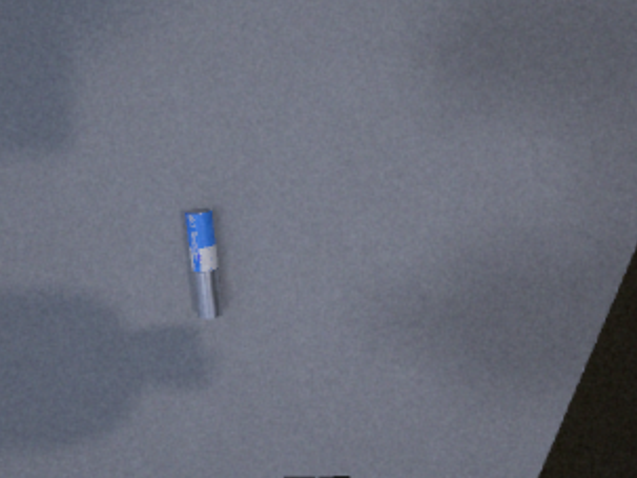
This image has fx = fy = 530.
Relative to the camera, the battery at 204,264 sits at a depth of 206 mm.
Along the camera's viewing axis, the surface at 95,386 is 229 mm out.
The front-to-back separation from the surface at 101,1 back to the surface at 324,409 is 47 mm.
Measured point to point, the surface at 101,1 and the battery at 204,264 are 106 mm apart.
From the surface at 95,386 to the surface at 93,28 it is 149 mm.
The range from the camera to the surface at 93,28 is 192 mm.
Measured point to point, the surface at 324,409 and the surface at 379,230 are 84 mm apart.
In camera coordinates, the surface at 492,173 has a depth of 213 mm.
